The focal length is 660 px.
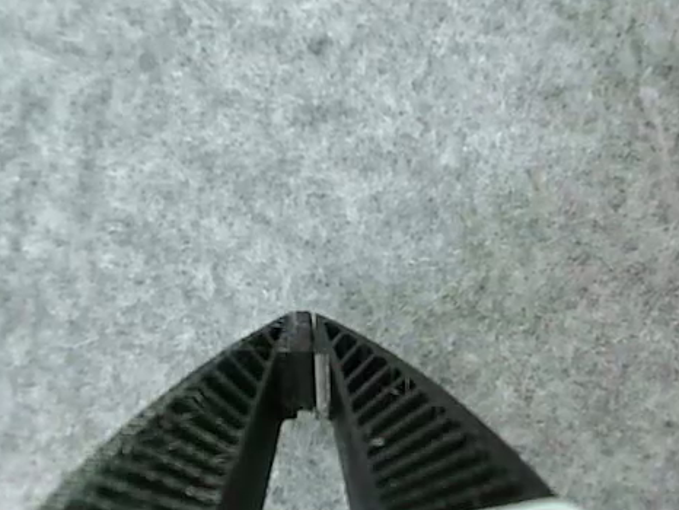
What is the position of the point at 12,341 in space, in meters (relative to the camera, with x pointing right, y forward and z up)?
(-0.065, 0.133, -0.017)

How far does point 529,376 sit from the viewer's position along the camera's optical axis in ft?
0.450

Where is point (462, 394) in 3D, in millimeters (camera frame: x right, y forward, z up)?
(25, 137, -28)

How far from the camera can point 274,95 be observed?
13.1 centimetres

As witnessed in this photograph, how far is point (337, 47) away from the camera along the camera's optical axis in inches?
5.19

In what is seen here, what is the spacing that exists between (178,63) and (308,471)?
3.37 inches

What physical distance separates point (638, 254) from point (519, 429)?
0.142 feet

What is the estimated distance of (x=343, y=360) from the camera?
11.3cm

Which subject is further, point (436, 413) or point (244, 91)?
point (244, 91)

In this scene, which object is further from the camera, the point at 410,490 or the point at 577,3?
the point at 577,3

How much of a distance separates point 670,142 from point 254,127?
8.5cm

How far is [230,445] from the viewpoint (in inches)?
3.80

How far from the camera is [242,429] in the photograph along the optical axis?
0.099 meters

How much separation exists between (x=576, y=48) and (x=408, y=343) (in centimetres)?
6.9

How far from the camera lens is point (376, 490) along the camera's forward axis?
0.086m

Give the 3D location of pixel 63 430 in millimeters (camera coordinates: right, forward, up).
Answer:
(-55, 134, -35)

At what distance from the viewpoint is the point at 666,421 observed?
13.9 cm

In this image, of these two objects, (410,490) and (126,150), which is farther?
(126,150)

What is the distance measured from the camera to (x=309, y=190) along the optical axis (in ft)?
0.436

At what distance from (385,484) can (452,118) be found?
0.248 feet

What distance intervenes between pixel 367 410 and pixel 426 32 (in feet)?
0.251
